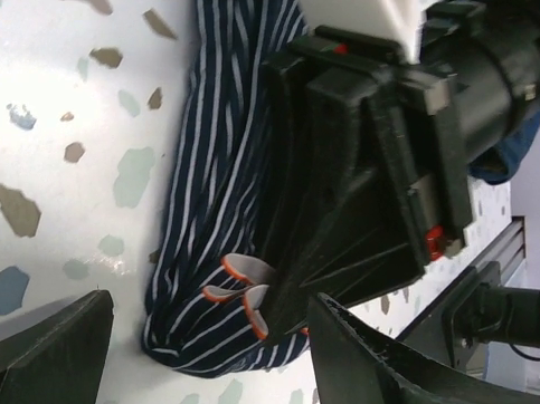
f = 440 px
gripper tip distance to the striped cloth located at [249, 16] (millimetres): 135
